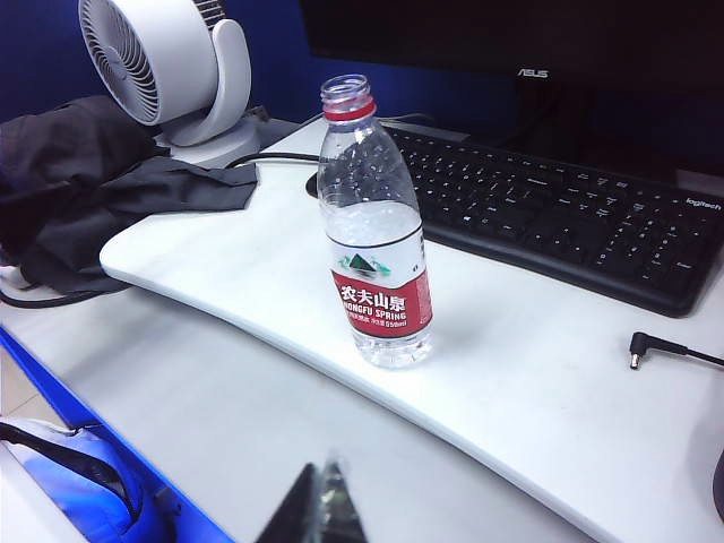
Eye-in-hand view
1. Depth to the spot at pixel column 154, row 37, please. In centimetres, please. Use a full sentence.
The estimated depth of the spot at pixel column 154, row 37 from the camera is 68.1 centimetres.
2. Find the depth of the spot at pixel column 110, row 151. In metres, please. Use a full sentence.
In camera coordinates, the spot at pixel column 110, row 151 has a depth of 0.685 metres.
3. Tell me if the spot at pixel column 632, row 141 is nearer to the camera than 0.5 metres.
no
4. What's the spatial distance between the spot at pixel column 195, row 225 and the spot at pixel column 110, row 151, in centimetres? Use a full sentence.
The actual distance between the spot at pixel column 195, row 225 and the spot at pixel column 110, row 151 is close to 16.8 centimetres.
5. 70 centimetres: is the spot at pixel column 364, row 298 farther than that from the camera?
no
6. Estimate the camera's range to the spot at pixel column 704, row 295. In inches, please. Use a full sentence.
The spot at pixel column 704, row 295 is at a depth of 17.2 inches.
